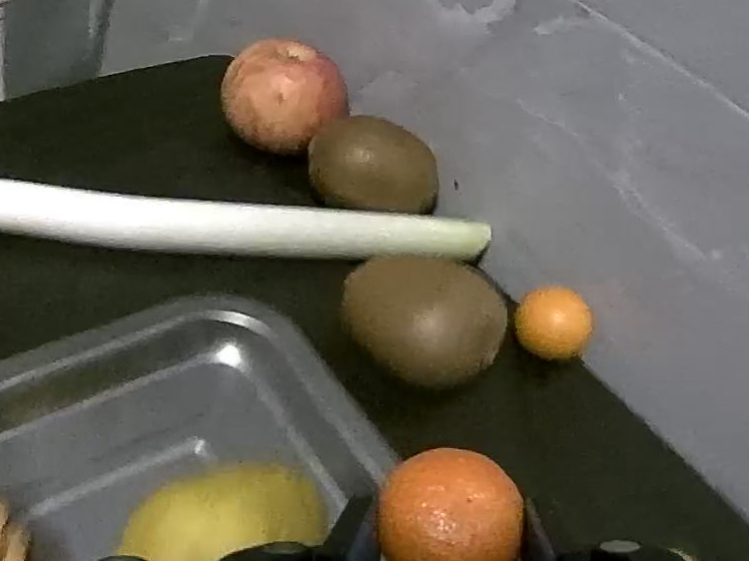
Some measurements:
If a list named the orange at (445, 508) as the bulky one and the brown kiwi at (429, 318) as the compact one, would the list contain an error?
yes

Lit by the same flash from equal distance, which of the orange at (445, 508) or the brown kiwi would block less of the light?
the orange

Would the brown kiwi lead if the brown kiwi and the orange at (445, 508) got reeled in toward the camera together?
no

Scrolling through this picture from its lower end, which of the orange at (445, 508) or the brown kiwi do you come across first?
the orange

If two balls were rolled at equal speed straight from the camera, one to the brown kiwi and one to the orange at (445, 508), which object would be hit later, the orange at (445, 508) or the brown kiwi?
the brown kiwi

